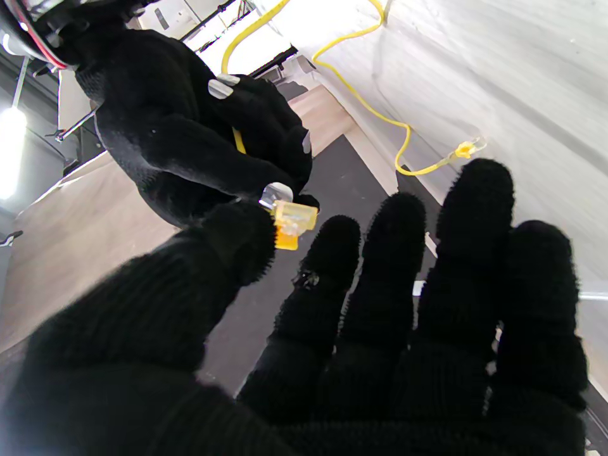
Q1. Tell me how far into the scene the spot at pixel (335, 379) sits, measured from the camera. Tell me briefly.
A1. Maybe 0.099 meters.

Q2. the depth at the spot at pixel (59, 259)? Tell me briefly.
A2. About 1.055 meters.

Q3. What's the camera depth reading for the spot at pixel (605, 115)? Tell me briefly.
A3. Approximately 0.172 meters.

Q4. How far from the camera would you say the spot at pixel (403, 157) is? Answer in a sentence.
A4. The spot at pixel (403, 157) sits about 0.561 meters away.

Q5. Quick one: depth of the spot at pixel (563, 30)? Tell me briefly.
A5. 0.163 meters, roughly.

Q6. Which has more distance from the camera: the spot at pixel (467, 395) or the spot at pixel (130, 346)? Answer in a sentence.
A6. It's the spot at pixel (467, 395).

